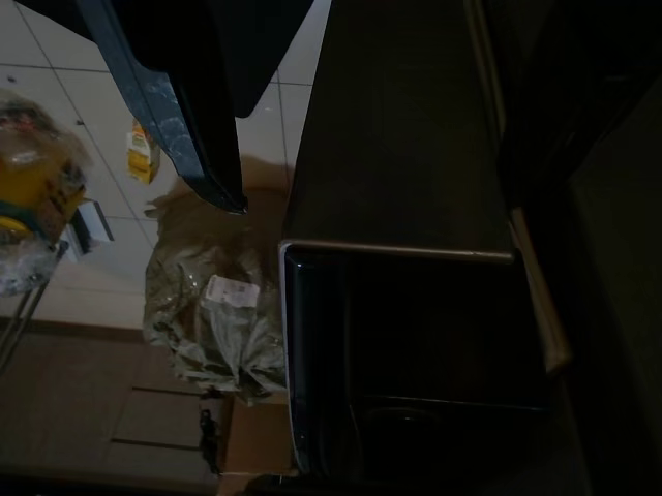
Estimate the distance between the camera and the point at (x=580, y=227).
9.1 centimetres
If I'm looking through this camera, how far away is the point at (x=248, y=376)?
112.1 centimetres
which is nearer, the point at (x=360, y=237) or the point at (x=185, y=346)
the point at (x=360, y=237)
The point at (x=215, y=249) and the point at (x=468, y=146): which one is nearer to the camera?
the point at (x=468, y=146)
